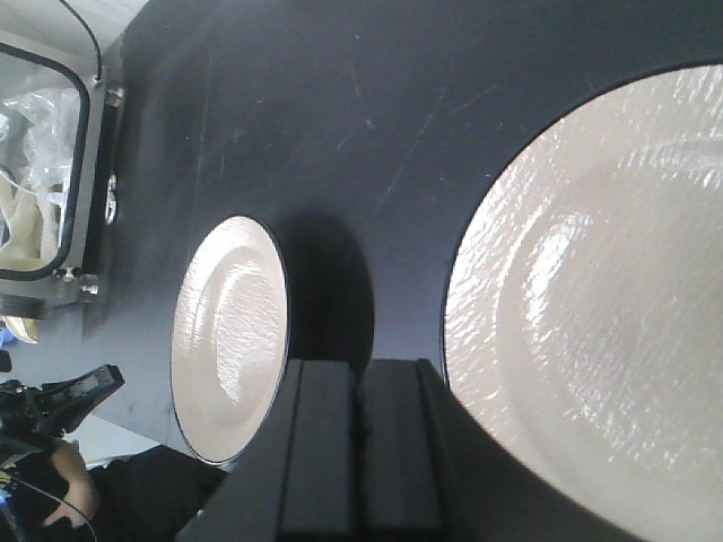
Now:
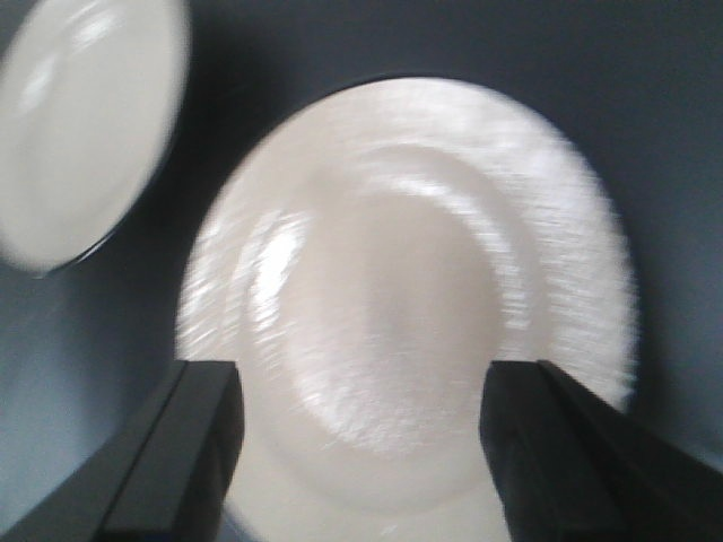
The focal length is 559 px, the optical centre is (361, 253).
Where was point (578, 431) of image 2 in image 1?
on the gripper
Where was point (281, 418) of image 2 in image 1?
[559, 424]
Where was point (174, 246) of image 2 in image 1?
[437, 237]
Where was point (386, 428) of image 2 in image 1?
[693, 458]
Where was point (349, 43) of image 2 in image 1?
[658, 26]
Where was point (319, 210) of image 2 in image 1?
[619, 208]
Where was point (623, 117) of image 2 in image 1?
out of view
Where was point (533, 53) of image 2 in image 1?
out of view
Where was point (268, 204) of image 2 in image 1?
[558, 200]
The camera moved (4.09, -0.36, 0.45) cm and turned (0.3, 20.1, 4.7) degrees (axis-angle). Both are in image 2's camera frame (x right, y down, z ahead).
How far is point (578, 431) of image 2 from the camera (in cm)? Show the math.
Same point in image 1: it moves with the camera, so can't triangulate
Depth by eye ~ 8.6 cm
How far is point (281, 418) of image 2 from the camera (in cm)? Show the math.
Same point in image 1: (559, 424)
Lens distortion: small
With the camera's turn undone = (559, 424) rotated by (-0.3, -20.1, -4.7) degrees = (368, 409)
Disparity in x = 368 - 281 = 87 px
Pixels from centre = 368 - 361 = 7 px
Depth = (focal length * move right - pixels from centre * move ahead) / disparity = (559 * 4.09 - 7 * 0.45) / 87 = (2286.31 - 3.15) / 87 = 2283.16 / 87 = 26.2 cm
